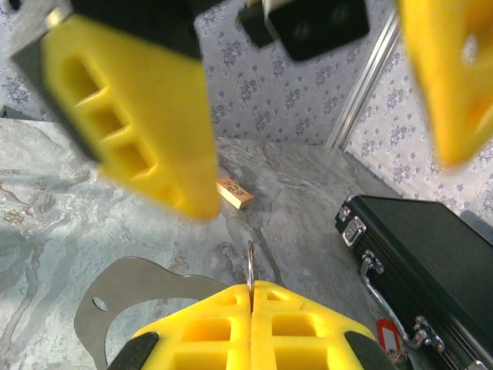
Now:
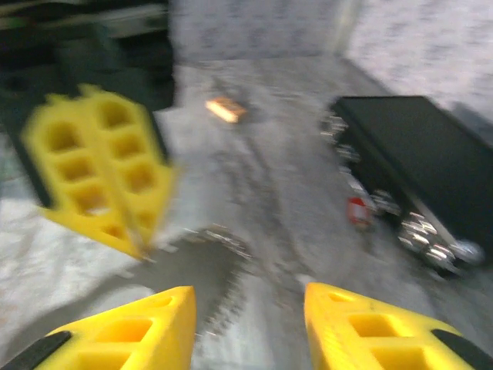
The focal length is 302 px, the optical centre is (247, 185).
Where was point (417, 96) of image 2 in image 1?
[436, 203]
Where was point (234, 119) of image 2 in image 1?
[239, 205]
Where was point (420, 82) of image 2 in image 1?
[426, 185]
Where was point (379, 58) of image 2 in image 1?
[381, 157]
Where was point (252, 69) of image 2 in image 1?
[257, 151]
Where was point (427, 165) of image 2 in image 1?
[470, 290]
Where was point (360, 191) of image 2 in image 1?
[386, 310]
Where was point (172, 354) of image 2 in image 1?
on the gripper
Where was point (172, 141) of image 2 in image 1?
[168, 224]
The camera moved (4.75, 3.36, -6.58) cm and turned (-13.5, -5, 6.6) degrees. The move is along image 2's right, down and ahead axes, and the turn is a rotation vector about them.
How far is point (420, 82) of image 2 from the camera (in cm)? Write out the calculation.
In image 1: (426, 185)
Lens distortion: small
With the camera's turn undone = (426, 185) rotated by (13.5, 5, -6.6) degrees = (466, 86)
Disparity in x = 466 - 420 = 46 px
Pixels from centre = 466 - 247 = 219 px
Depth = (focal length × move right - pixels from centre × move ahead) / disparity = (302 × 4.75 - 219 × (-6.58)) / 46 = (1434.5 - (-1441.02)) / 46 = 2875.52 / 46 = 62.5 cm
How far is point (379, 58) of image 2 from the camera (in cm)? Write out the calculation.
In image 1: (381, 157)
Lens distortion: small
With the camera's turn undone = (381, 157) rotated by (13.5, 5, -6.6) degrees = (414, 60)
Disparity in x = 414 - 379 = 35 px
Pixels from centre = 414 - 247 = 167 px
Depth = (focal length × move right - pixels from centre × move ahead) / disparity = (302 × 4.75 - 167 × (-6.58)) / 35 = (1434.5 - (-1098.86)) / 35 = 2533.36 / 35 = 72.4 cm
